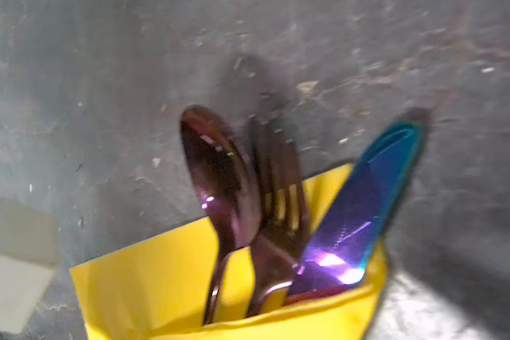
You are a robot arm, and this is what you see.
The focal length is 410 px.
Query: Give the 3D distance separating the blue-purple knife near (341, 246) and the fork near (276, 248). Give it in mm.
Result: Approximately 26 mm.
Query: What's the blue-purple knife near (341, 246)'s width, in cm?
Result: Approximately 1.6 cm.
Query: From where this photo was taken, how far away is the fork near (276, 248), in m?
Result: Approximately 0.139 m.
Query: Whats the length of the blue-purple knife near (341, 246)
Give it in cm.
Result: Approximately 5.6 cm.
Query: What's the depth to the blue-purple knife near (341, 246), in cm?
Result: Approximately 12.1 cm.
